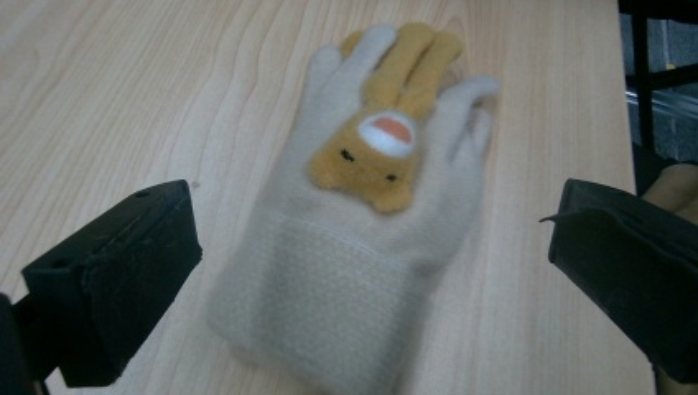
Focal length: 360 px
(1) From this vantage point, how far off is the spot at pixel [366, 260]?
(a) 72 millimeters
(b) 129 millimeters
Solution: b
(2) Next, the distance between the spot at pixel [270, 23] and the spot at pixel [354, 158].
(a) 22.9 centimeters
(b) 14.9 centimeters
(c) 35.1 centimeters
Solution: b
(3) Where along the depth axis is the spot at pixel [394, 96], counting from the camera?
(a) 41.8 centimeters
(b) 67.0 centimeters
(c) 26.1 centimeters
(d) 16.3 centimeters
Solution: d
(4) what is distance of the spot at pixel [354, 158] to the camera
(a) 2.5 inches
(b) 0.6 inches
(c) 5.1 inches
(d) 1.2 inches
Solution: c
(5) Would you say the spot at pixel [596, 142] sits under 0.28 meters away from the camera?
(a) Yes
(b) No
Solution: a
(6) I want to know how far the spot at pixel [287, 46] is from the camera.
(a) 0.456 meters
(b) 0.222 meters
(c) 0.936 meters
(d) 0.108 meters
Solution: b
